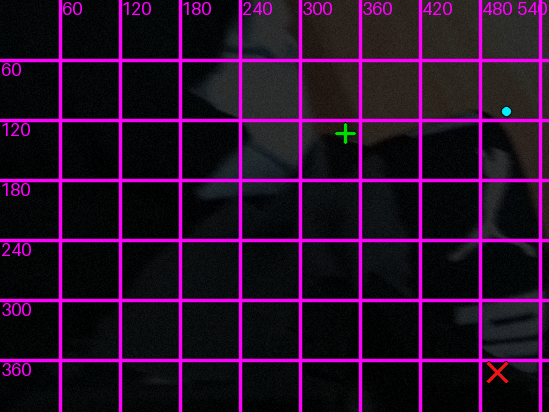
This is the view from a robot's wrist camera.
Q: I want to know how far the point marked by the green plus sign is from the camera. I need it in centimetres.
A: about 32.3cm
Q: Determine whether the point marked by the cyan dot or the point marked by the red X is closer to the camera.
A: the point marked by the red X
